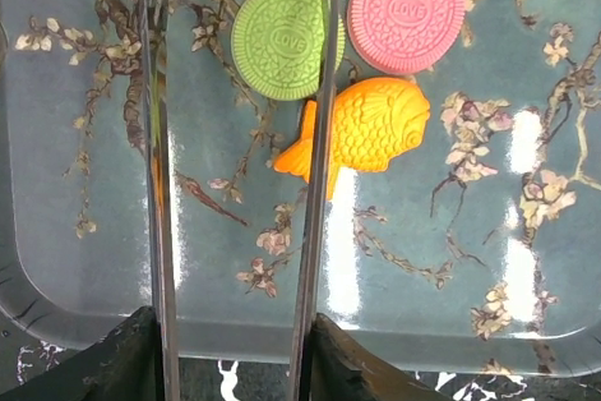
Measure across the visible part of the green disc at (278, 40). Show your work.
Real size ≈ 3.5 cm
Edge pixels: (232, 40), (323, 40)
Size in pixels = 323 − 232 = 91 px
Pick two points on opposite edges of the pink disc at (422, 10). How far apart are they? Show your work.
Real size ≈ 4.6 cm
Edge pixels: (347, 10), (465, 10)
Size in pixels = 465 − 347 = 118 px
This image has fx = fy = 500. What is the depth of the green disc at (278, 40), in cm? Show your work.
Depth = focal length × real size ÷ size in pixels = 500 × 3.5 ÷ 91 = 19.2 cm
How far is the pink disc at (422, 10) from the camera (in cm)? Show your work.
Depth = focal length × real size ÷ size in pixels = 500 × 4.6 ÷ 118 = 19.5 cm
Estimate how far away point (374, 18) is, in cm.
19.3
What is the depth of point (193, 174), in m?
0.22
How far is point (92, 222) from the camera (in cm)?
22.6
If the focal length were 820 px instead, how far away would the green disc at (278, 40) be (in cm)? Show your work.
Depth = focal length × real size ÷ size in pixels = 820 × 3.5 ÷ 91 = 31.5 cm
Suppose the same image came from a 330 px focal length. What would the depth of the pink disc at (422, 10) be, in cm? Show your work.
Depth = focal length × real size ÷ size in pixels = 330 × 4.6 ÷ 118 = 12.9 cm
